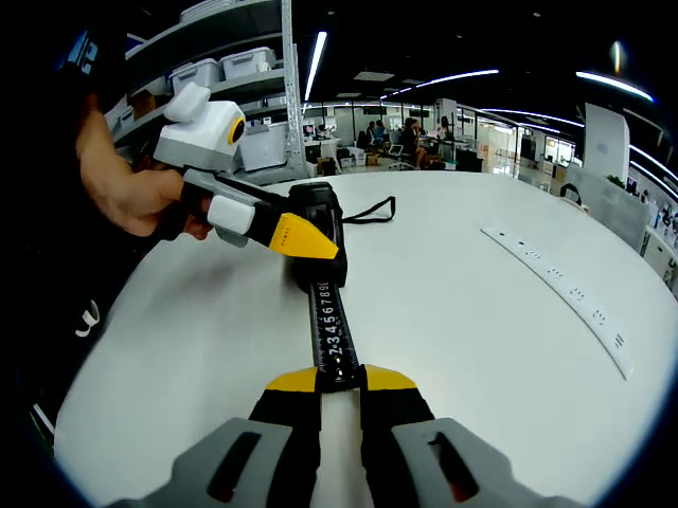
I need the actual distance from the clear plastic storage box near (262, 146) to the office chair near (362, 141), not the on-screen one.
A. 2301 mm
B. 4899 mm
B
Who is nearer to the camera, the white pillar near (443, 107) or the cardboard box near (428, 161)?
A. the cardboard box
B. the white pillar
A
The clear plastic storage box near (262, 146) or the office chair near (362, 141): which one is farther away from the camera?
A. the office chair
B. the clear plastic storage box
A
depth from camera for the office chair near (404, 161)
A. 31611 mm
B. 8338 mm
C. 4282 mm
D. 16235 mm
C
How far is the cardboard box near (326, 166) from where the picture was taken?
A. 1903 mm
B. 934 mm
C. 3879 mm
C
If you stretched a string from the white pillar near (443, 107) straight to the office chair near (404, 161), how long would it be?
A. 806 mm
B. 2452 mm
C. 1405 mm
B
